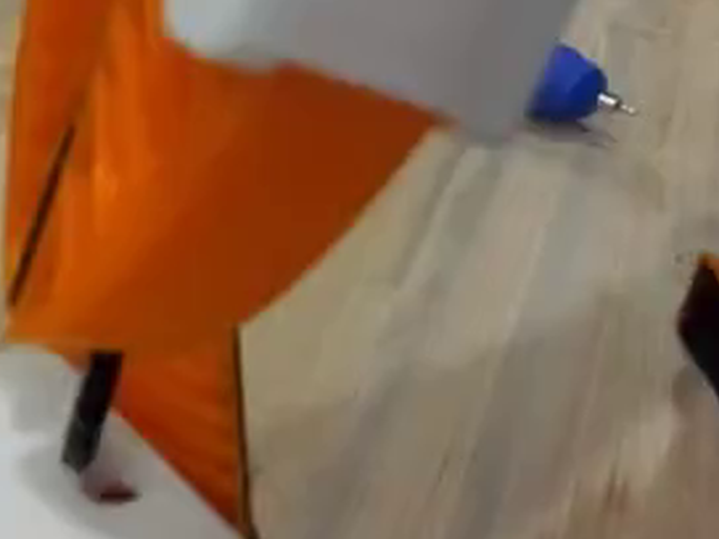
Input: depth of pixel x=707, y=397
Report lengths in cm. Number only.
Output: 44.5
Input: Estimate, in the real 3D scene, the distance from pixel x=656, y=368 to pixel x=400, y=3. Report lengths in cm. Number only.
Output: 39.4
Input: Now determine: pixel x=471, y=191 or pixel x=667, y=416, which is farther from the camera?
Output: pixel x=471, y=191
